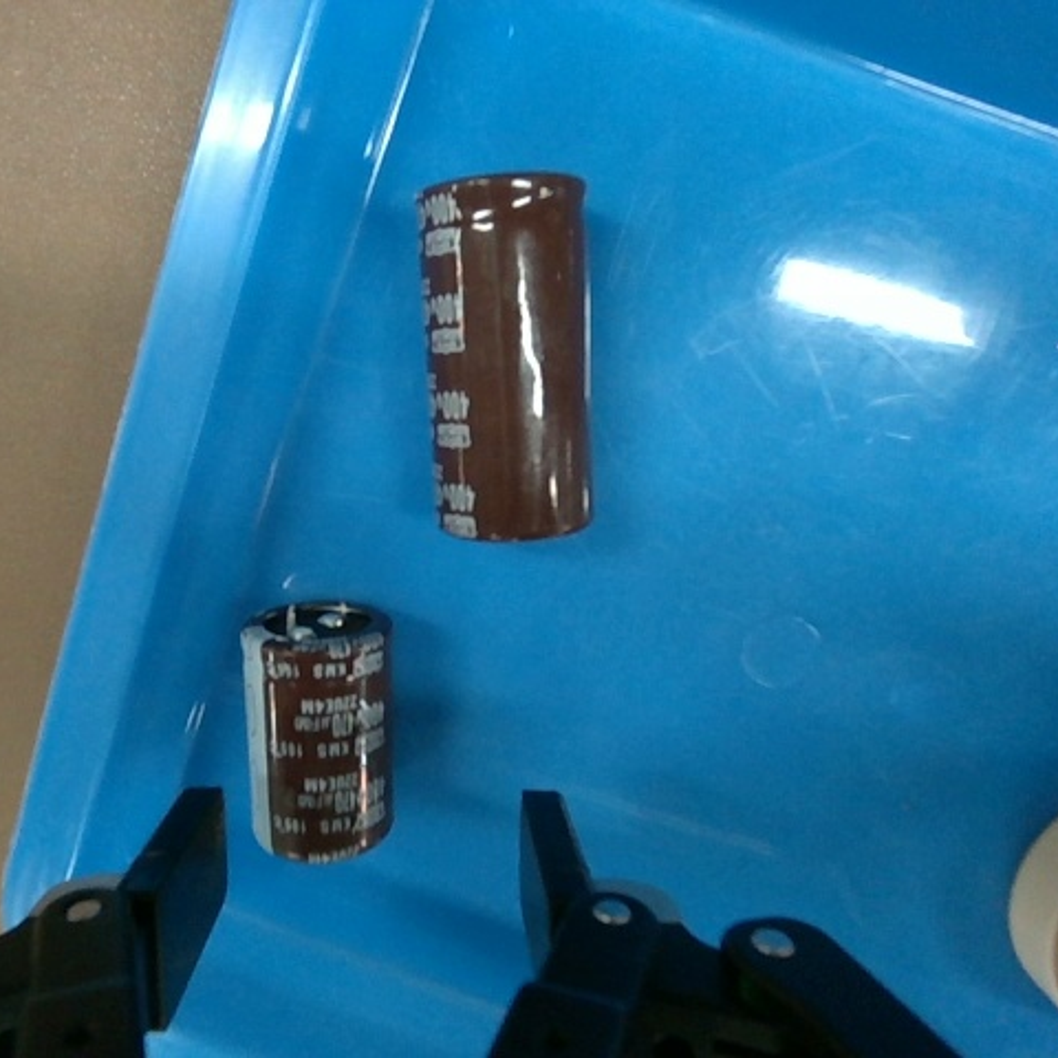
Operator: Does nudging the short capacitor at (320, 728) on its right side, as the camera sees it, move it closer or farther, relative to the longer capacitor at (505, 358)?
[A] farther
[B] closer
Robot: A
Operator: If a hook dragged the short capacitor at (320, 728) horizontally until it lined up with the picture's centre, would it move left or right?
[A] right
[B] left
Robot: A
